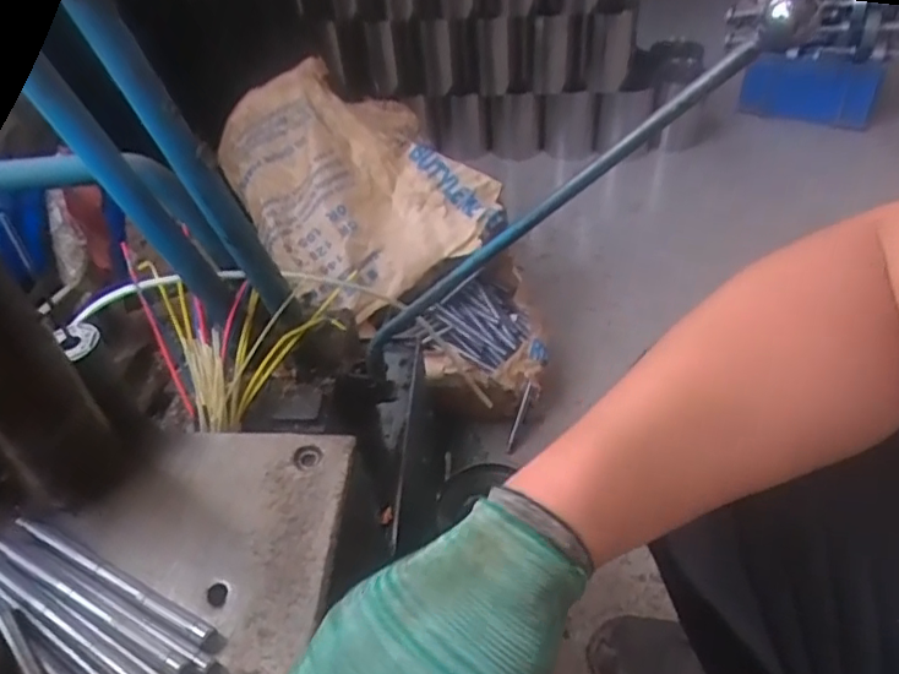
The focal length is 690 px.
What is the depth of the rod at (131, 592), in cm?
40.4
